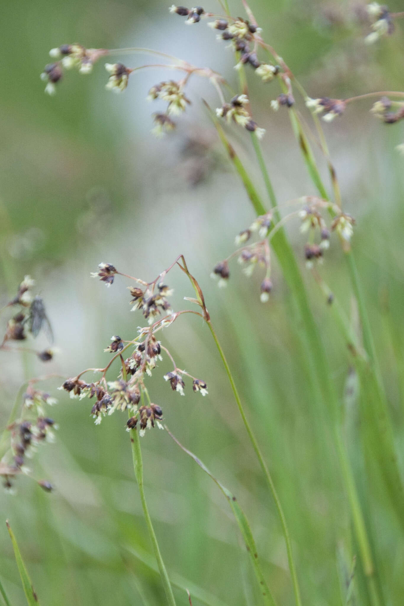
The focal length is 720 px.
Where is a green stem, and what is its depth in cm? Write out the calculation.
Location: (264, 171)
Opposite edges: (252, 133), (278, 219)
Size in the image = sqrt((278 - 252)^2 + (219 - 133)^2) = 90 px
Physical size ≈ 1.7 cm
Distance = focal length * physical size / size in the image = 720 * 1.7 / 90 = 13.6 cm
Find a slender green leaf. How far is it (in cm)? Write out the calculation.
Location: (238, 166)
Opposite edges: (205, 102), (263, 213)
Size in the image = sqrt((263 - 205)^2 + (213 - 102)^2) = 125 px
Physical size ≈ 2.4 cm
Distance = focal length * physical size / size in the image = 720 * 2.4 / 125 = 13.8 cm
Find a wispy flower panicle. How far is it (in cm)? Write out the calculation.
Location: (138, 356)
Opposite edges: (98, 423), (178, 257)
Size in the image = sqrt((178 - 98)^2 + (423 - 257)^2) = 184 px
Physical size ≈ 2.7 cm
Distance = focal length * physical size / size in the image = 720 * 2.7 / 184 = 10.6 cm
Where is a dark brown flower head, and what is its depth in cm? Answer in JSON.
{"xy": [170, 96], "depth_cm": 12.4}
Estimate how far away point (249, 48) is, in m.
0.127
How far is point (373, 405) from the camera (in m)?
0.141
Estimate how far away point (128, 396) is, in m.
0.102
